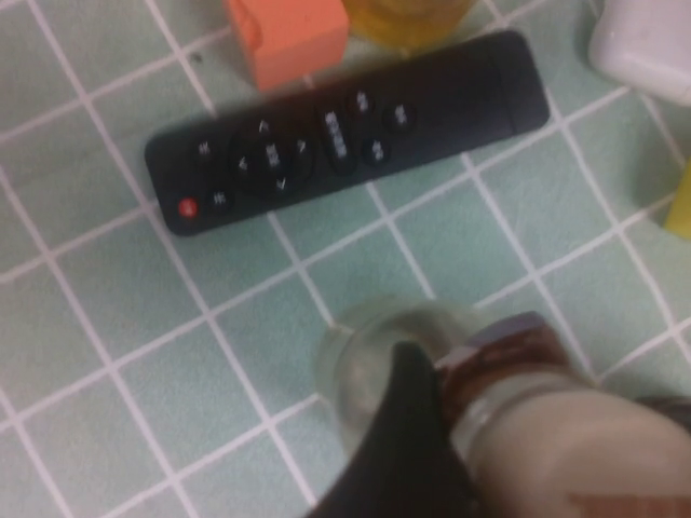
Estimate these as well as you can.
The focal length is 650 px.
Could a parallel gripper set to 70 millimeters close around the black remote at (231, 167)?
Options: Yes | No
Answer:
Yes
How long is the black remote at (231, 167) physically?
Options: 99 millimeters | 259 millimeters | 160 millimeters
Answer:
160 millimeters
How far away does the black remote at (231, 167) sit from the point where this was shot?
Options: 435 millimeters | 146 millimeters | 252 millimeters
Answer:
252 millimeters
